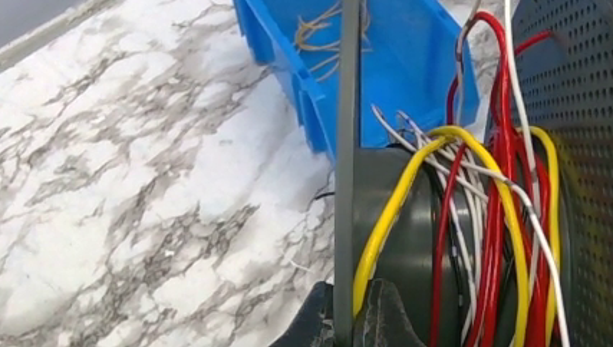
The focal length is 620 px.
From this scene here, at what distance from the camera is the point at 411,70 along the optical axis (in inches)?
26.23

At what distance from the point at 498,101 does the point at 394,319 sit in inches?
3.43

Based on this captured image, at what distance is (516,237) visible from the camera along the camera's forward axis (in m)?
0.15

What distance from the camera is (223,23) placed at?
2.418ft

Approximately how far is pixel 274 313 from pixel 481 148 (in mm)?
406

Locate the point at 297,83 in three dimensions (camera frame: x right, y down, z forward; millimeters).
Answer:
(-5, -77, 555)

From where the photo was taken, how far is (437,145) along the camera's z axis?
0.566 ft

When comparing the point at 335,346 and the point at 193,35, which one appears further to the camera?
the point at 193,35

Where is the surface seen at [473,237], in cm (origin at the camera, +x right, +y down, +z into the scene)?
(4.6, 1.7, 16.5)

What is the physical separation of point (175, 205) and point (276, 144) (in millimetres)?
115

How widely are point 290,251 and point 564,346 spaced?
1.450 feet

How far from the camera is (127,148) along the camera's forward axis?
25.74 inches

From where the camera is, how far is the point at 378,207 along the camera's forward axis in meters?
0.15

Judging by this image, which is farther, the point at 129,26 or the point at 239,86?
the point at 129,26

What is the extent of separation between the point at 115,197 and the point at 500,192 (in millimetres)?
519

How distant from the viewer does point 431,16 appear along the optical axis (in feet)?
1.89

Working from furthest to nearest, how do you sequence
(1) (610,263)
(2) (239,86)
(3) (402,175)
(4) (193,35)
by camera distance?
(4) (193,35) → (2) (239,86) → (3) (402,175) → (1) (610,263)

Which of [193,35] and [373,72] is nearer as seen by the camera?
[373,72]

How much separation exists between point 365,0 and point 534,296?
57.3 centimetres

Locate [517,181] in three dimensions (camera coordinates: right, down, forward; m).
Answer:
(0.056, 0.002, 0.160)

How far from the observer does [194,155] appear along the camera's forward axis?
64.1cm

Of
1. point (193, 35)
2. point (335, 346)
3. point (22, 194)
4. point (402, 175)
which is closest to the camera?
point (335, 346)

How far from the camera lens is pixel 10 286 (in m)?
0.58
